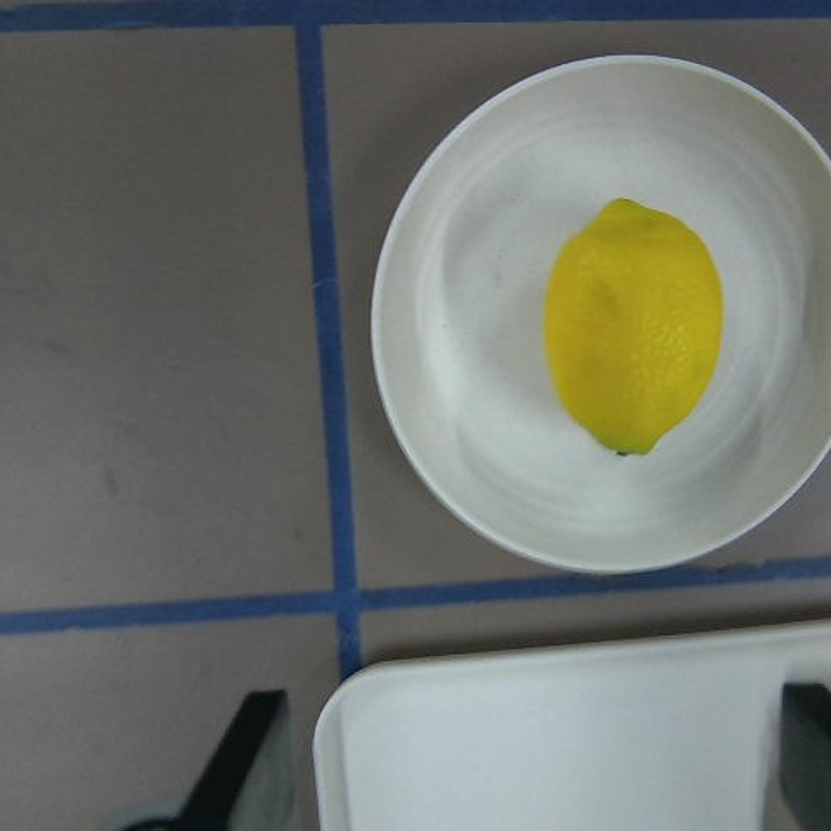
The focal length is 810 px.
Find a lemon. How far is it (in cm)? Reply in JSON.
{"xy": [634, 289], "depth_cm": 27.0}
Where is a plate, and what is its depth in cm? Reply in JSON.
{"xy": [677, 137], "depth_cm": 32.0}
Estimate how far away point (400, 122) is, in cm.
31.7
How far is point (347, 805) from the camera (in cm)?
36.2
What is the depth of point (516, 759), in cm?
36.6
